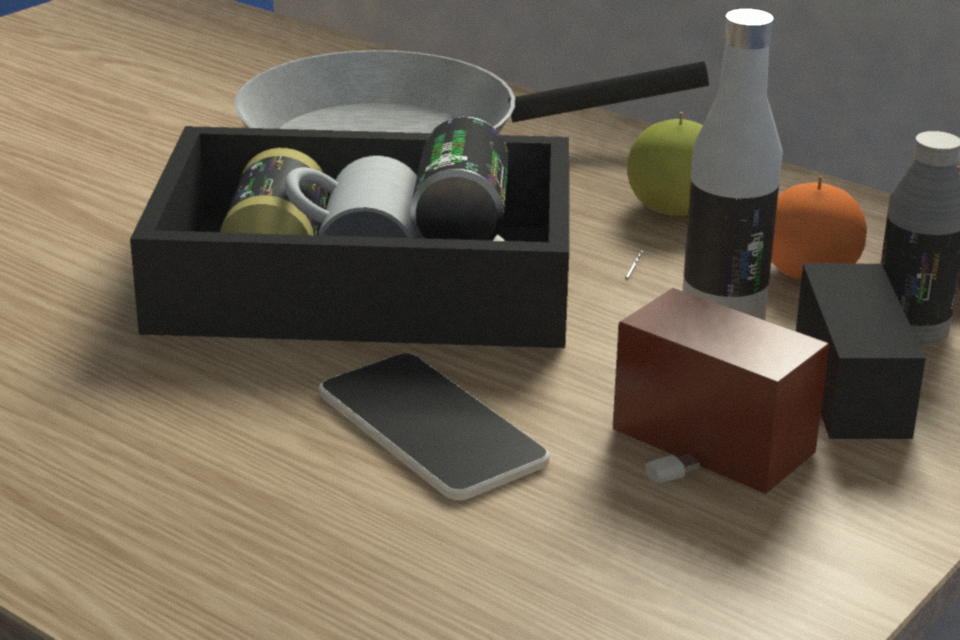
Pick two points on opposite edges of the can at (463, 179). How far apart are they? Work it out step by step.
Actual size ≈ 6.4 cm
Edge pixels: (417, 175), (505, 183)
Size in the image = √((505 − 417)² + (183 − 175)²) = 88 px
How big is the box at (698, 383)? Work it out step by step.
Actual size ≈ 13.2 cm
Edge pixels: (617, 354), (818, 426)
Size in the image = √((818 − 617)² + (426 − 354)²) = 214 px
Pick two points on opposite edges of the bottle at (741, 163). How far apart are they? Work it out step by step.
Actual size ≈ 5.9 cm
Edge pixels: (692, 158), (780, 167)
Size in the image = √((780 − 692)² + (167 − 158)²) = 88 px
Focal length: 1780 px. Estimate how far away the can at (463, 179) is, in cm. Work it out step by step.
Distance = focal length × actual size ÷ size in the image = 1780 × 6.4 ÷ 88 = 129.5 cm
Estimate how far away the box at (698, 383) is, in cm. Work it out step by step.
Distance = focal length × actual size ÷ size in the image = 1780 × 13.2 ÷ 214 = 109.8 cm
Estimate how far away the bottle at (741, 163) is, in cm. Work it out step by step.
Distance = focal length × actual size ÷ size in the image = 1780 × 5.9 ÷ 88 = 119.3 cm
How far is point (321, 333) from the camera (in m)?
1.242
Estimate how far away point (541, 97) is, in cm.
152.5
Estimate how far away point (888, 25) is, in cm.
165.9
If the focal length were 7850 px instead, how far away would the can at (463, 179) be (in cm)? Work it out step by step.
Distance = focal length × actual size ÷ size in the image = 7850 × 6.4 ÷ 88 = 570.9 cm
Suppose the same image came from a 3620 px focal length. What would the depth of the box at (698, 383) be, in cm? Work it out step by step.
Distance = focal length × actual size ÷ size in the image = 3620 × 13.2 ÷ 214 = 223.3 cm
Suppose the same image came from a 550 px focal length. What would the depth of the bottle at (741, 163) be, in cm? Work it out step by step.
Distance = focal length × actual size ÷ size in the image = 550 × 5.9 ÷ 88 = 36.9 cm
